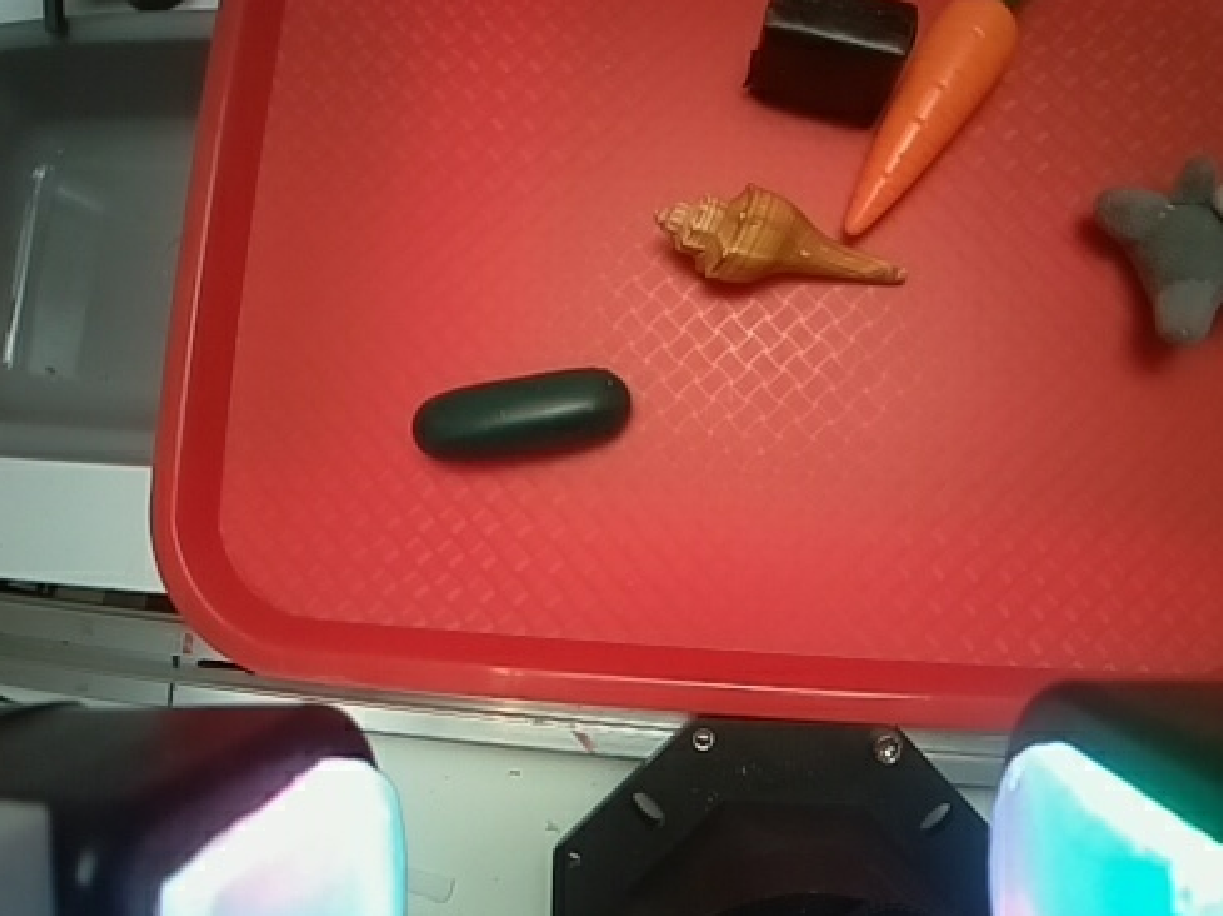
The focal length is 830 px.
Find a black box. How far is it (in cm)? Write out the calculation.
Location: (826, 46)
Endpoints: (762, 34), (900, 69)
Size in the image = √((900 - 762)² + (69 - 34)²) = 142 px
Real size ≈ 4.7 cm
Distance = focal length × real size / size in the image = 830 × 4.7 / 142 = 27.5 cm
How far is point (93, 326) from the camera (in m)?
0.31
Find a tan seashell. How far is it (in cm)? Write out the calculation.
Location: (769, 241)
Endpoints: (779, 195), (780, 278)
Size in the image = √((780 - 779)² + (278 - 195)²) = 83 px
Real size ≈ 2.8 cm
Distance = focal length × real size / size in the image = 830 × 2.8 / 83 = 28.0 cm
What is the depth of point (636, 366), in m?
0.30
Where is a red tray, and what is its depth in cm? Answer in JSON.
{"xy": [406, 76], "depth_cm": 30.9}
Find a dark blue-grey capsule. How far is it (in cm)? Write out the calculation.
Location: (521, 414)
Endpoints: (413, 435), (631, 400)
Size in the image = √((631 - 413)² + (435 - 400)²) = 221 px
Real size ≈ 7.6 cm
Distance = focal length × real size / size in the image = 830 × 7.6 / 221 = 28.5 cm
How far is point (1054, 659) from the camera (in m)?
0.28
